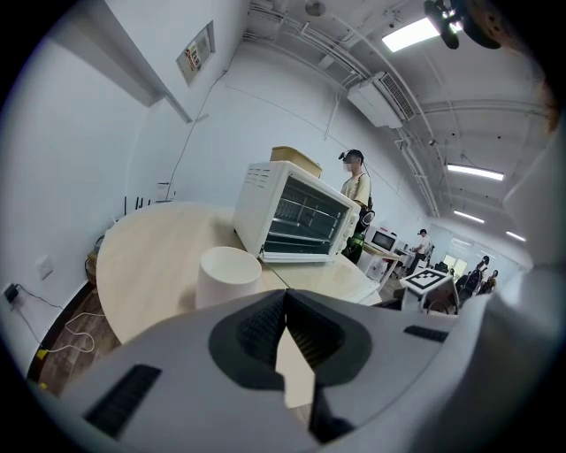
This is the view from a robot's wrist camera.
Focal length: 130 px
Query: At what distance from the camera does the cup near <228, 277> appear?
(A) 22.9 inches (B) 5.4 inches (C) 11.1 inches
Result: B
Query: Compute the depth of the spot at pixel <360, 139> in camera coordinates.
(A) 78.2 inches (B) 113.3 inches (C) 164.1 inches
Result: A
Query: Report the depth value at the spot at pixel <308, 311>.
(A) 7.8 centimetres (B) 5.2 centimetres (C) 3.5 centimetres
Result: A
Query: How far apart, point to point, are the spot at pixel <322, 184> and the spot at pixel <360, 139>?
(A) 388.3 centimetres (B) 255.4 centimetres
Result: B
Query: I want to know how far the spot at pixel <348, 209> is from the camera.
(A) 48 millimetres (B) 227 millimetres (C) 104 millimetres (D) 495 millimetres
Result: D
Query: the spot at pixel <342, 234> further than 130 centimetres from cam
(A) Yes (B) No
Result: B
